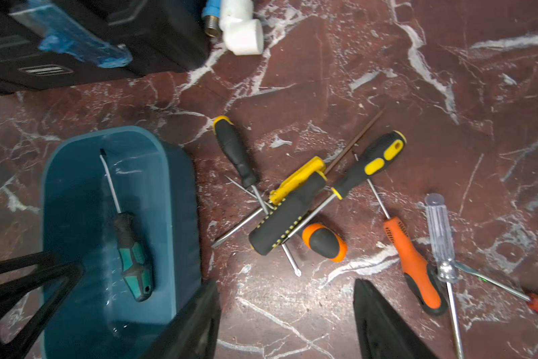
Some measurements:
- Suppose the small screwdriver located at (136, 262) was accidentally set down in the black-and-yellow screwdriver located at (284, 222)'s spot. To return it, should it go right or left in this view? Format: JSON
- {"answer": "left"}
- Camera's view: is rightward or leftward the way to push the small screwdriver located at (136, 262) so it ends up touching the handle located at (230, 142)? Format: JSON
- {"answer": "rightward"}
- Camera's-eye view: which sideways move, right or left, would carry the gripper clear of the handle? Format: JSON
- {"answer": "right"}
